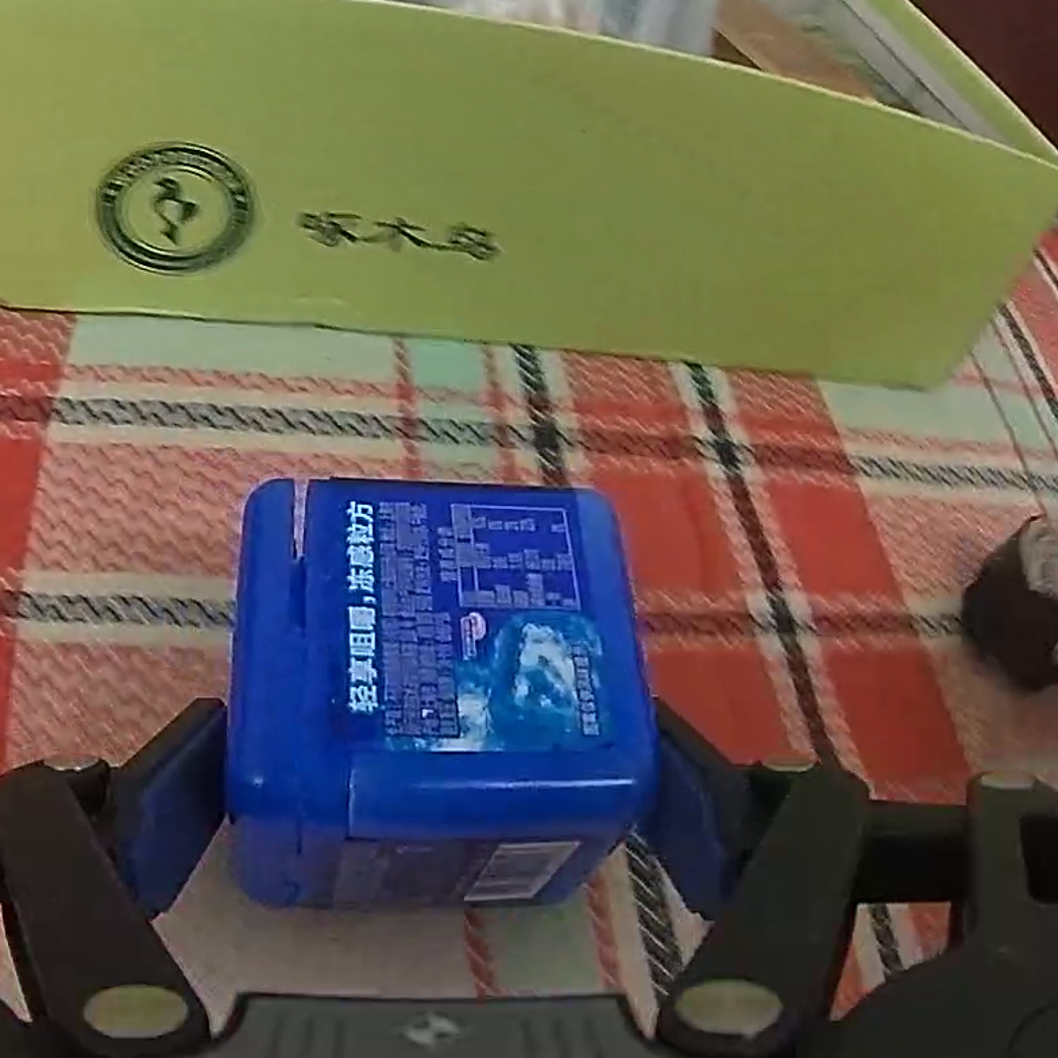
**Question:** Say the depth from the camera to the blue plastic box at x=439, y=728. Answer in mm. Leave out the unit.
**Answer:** 121

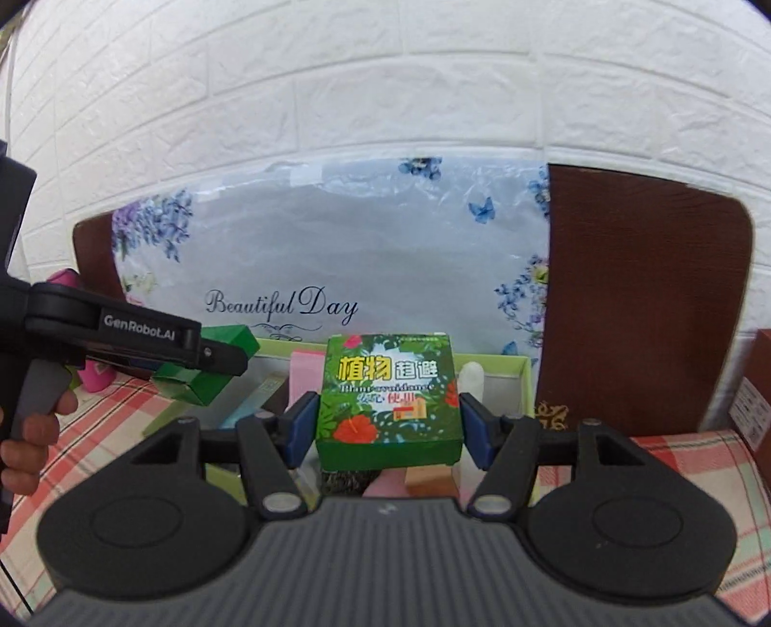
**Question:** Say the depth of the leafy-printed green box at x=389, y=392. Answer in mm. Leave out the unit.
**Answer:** 136

